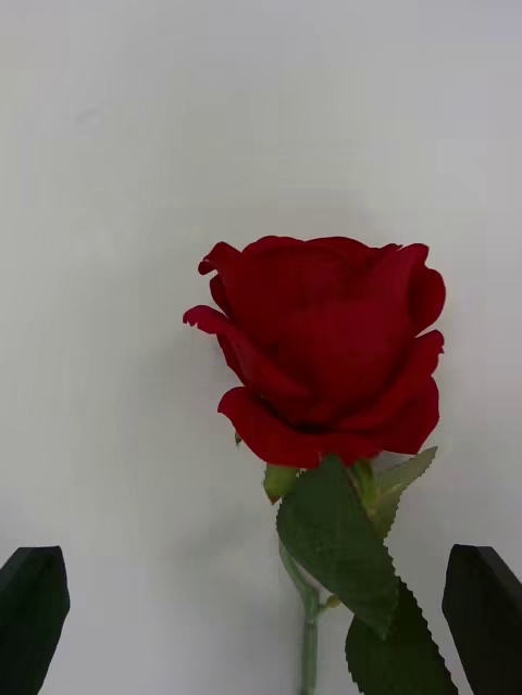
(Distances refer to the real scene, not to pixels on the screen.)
straight-line distance the point at 446,238 to the point at 15,475: 0.21 m
range to the point at 40,374: 0.18 m
the point at 311,642 depth (from camera): 0.18 m
the point at 223,460 distance from viewpoint: 0.18 m
3D dist the point at 40,374 to the point at 311,642: 0.16 m
point-to-point distance the point at 223,460–the point at 323,116: 0.16 m
